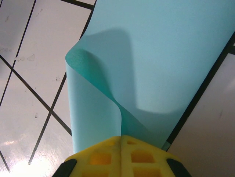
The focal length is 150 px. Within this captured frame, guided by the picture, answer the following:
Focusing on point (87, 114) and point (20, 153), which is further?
point (20, 153)

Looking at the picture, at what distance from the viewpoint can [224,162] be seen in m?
0.07

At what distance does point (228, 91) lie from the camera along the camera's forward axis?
69mm

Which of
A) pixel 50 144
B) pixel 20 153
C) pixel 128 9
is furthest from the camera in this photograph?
pixel 20 153

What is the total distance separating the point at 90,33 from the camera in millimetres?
119

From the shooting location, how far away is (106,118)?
100mm

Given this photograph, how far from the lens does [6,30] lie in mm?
205

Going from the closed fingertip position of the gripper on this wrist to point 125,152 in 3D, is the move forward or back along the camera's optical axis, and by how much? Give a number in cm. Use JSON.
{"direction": "back", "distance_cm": 2.4}

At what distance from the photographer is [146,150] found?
7.1 centimetres

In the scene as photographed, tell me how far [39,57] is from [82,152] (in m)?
0.13

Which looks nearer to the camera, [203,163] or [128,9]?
[203,163]

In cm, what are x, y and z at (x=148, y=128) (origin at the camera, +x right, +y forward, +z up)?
(1.9, 8.8, -2.3)

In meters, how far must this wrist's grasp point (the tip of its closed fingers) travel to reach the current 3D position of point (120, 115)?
0.02

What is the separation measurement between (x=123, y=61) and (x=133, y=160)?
61 millimetres

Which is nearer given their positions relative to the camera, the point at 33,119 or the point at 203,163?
the point at 203,163

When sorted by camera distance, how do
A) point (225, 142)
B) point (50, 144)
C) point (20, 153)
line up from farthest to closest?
point (20, 153) > point (50, 144) > point (225, 142)

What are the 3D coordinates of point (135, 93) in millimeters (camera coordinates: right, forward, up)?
(12, 93, -2)

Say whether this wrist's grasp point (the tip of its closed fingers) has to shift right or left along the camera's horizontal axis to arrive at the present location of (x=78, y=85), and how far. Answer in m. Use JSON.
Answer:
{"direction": "left", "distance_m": 0.031}

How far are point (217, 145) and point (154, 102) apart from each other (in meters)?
0.04

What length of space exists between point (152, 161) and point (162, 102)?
1.29 inches

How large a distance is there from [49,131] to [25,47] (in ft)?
0.35

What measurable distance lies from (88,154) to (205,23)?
0.296ft

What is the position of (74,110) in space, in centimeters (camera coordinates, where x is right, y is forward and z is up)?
(-3.3, 11.2, -1.6)

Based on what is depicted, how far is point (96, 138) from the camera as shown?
10.3 centimetres

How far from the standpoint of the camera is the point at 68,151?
122mm

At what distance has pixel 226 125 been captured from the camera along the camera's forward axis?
6.8 centimetres

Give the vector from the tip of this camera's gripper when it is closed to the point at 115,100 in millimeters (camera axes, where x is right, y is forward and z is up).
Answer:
(-4, 7, 27)
